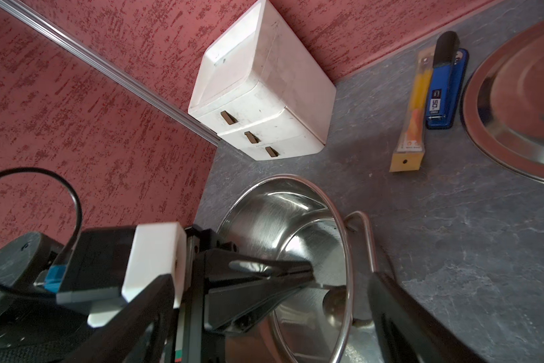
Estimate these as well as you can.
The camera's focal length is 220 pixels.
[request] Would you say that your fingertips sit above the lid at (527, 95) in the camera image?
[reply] no
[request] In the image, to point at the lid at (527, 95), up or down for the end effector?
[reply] up
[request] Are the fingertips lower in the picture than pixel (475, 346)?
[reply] no
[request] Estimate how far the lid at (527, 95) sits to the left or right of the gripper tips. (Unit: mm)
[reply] 349 to the right
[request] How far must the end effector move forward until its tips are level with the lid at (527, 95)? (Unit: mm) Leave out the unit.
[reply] 246
